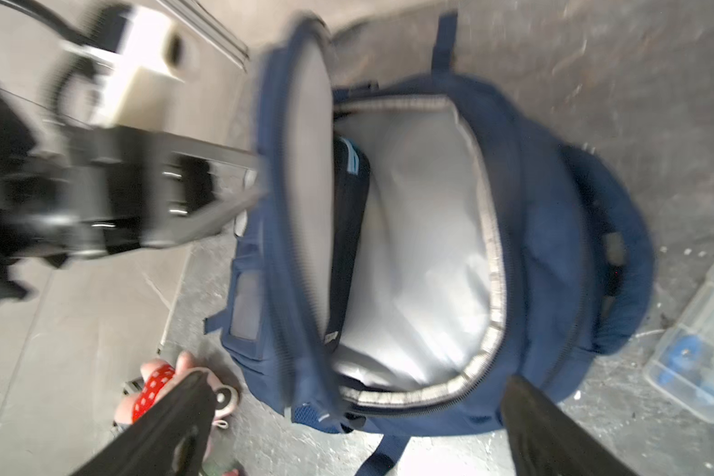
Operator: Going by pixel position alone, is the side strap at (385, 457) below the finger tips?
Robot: yes
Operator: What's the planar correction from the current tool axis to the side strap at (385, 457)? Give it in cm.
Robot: right 3.3 centimetres, then down 27.4 centimetres
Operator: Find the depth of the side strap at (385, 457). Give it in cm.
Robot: roughly 32.2 centimetres
